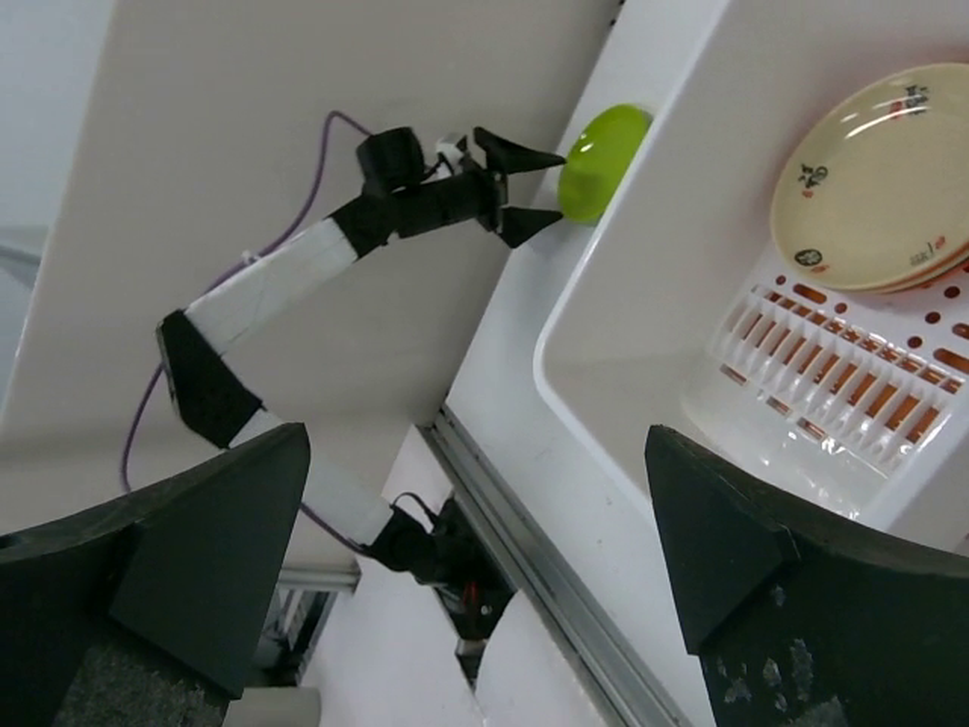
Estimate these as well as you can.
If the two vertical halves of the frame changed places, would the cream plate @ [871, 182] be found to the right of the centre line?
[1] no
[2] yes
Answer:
[1] no
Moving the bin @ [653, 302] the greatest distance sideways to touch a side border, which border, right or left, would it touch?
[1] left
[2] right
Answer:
[1] left
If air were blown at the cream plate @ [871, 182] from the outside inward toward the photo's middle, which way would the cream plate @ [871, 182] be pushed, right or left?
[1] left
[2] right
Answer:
[1] left
